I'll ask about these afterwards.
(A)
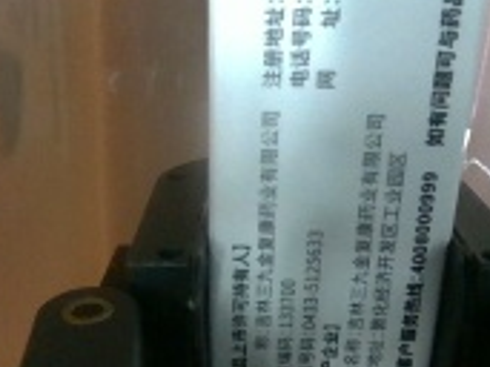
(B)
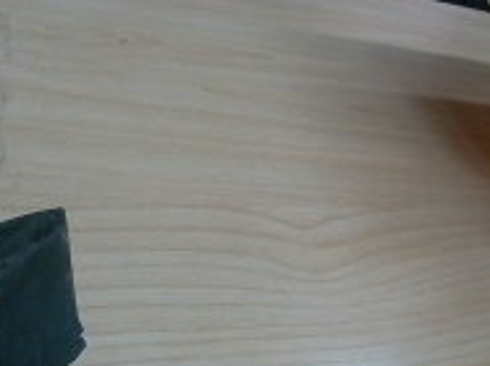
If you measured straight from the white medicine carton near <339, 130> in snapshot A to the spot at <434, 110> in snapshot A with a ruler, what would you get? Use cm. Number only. 1.1
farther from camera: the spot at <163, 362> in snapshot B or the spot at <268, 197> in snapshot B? spot at <268, 197> in snapshot B
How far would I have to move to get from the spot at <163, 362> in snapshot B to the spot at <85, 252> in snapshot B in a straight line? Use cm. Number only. 5.3
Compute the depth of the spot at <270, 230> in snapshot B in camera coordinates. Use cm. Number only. 24.0
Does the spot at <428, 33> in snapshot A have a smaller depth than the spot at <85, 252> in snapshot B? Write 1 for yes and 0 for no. 1
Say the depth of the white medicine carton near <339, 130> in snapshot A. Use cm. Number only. 7.1
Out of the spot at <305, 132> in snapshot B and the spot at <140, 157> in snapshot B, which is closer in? spot at <140, 157> in snapshot B
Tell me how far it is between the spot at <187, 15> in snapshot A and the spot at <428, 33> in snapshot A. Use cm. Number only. 10.3
